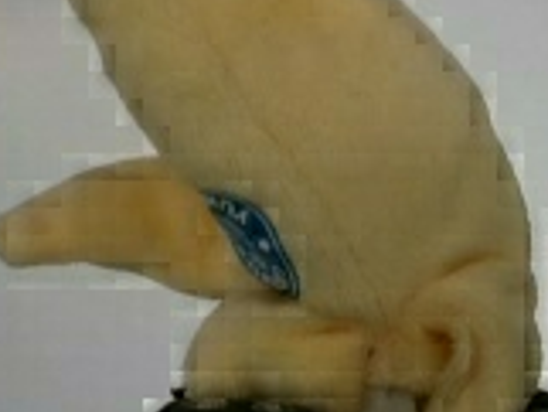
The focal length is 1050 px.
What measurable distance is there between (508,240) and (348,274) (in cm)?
2.4

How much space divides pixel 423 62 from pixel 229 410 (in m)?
0.06

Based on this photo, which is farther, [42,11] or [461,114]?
[42,11]

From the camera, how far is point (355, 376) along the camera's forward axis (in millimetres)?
149

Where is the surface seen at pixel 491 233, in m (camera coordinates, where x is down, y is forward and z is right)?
(0.004, 0.156, 0.031)

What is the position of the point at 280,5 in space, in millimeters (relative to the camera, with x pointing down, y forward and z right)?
(-29, 152, 1)

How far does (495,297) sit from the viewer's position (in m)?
0.15

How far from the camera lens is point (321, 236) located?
0.496 ft

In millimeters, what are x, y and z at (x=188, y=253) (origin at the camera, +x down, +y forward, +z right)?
(8, 177, -14)

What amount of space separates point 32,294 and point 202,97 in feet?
0.98

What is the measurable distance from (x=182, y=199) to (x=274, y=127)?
3.3 centimetres

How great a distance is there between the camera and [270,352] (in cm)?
15.1

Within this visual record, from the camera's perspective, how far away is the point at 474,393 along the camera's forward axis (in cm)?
14.3

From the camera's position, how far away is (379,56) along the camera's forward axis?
152mm

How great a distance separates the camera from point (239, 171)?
0.501ft

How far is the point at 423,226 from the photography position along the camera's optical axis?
0.499 ft

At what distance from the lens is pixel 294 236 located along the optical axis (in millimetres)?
153

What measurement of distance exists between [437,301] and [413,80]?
31mm

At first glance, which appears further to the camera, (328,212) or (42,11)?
(42,11)

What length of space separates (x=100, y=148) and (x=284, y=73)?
0.29 m

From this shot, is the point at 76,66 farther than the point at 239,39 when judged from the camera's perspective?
Yes
